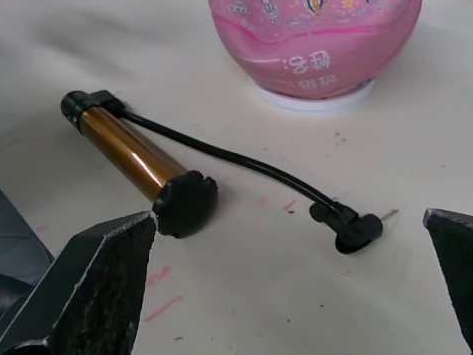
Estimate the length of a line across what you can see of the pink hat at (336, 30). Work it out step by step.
True size ≈ 14.7 cm
Opposite edges: (217, 30), (412, 30)
Size in the image = 412 - 217 = 195 px
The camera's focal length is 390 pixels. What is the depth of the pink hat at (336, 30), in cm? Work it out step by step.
Depth = focal length × true size / size in the image = 390 × 14.7 / 195 = 29.4 cm
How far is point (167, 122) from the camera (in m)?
0.35
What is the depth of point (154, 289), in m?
0.23
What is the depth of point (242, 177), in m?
0.29
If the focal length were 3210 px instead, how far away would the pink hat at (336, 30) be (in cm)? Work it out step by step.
Depth = focal length × true size / size in the image = 3210 × 14.7 / 195 = 242.0 cm
